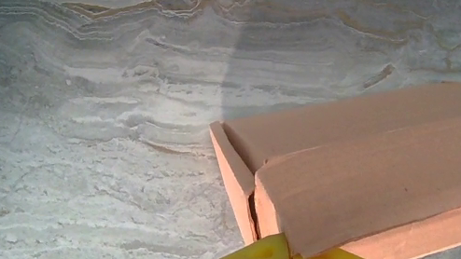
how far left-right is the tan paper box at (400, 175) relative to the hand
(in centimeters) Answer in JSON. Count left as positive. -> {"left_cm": -2.9}
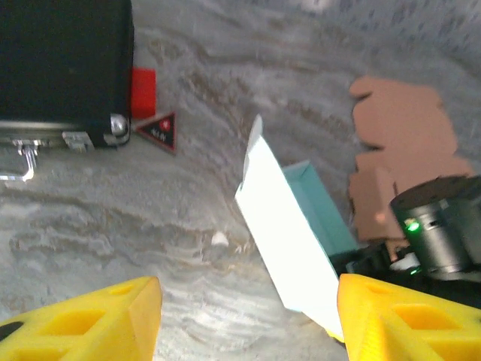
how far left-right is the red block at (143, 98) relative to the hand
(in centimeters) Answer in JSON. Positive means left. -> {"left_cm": 13.3}
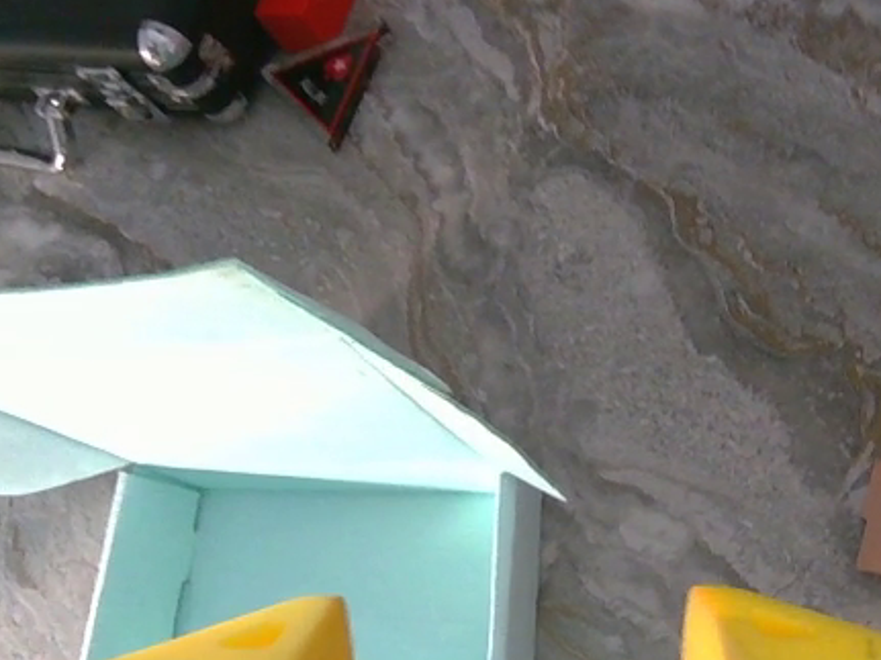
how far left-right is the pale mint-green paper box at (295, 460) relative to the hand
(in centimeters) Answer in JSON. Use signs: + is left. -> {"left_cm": 7.3}
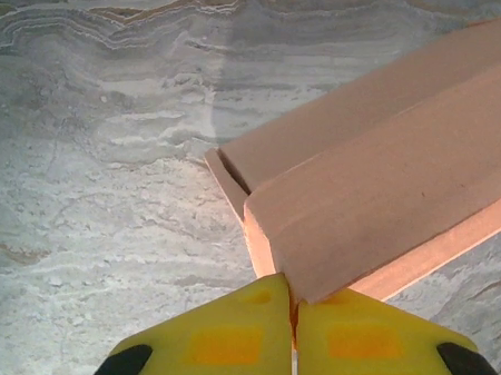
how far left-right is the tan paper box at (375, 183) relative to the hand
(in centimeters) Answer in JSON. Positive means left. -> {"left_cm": -1.9}
